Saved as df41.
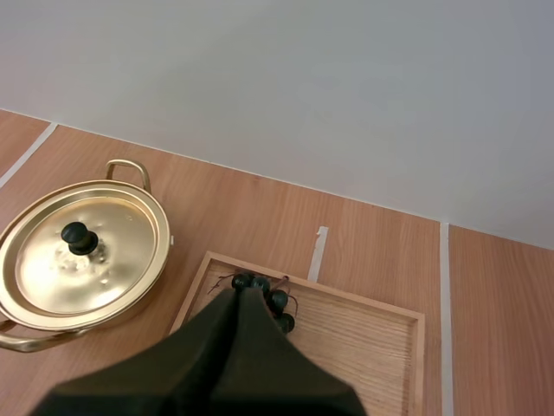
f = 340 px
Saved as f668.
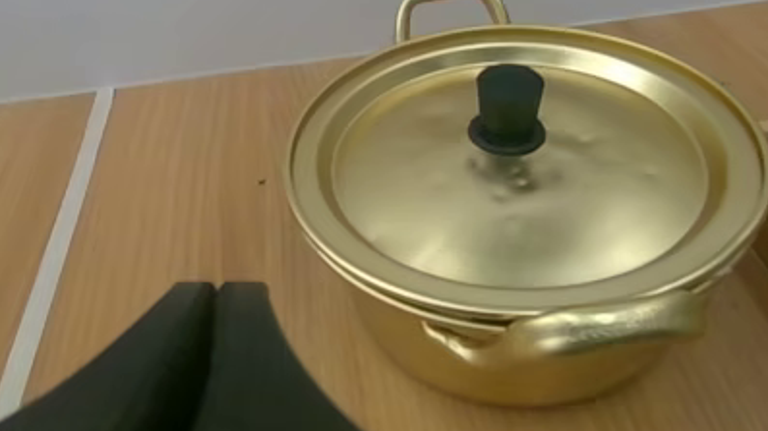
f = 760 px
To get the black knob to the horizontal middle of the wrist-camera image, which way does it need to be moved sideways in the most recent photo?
left

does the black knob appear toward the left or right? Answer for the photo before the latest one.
left

